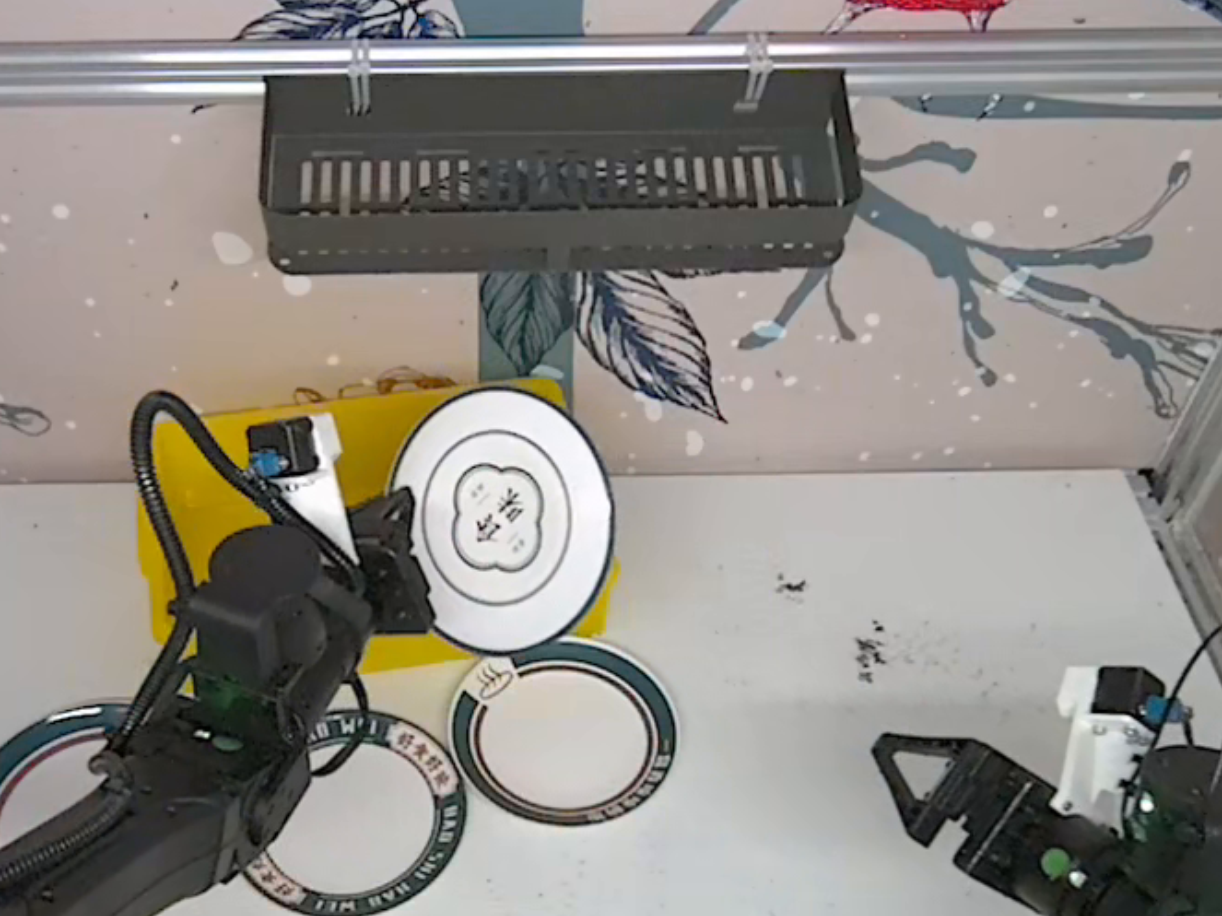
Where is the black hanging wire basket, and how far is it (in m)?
(754, 166), 0.979 m
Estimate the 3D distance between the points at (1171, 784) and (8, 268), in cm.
94.1
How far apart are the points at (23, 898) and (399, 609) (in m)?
0.321
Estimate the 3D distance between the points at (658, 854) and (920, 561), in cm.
40.7
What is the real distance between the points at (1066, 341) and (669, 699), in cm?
49.5
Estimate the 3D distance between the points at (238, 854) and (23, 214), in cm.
65.1
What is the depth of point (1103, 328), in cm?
117.7
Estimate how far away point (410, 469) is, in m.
0.866
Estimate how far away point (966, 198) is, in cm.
107.8
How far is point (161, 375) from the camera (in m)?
1.200
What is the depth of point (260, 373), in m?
1.226
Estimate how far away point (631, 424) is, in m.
1.243
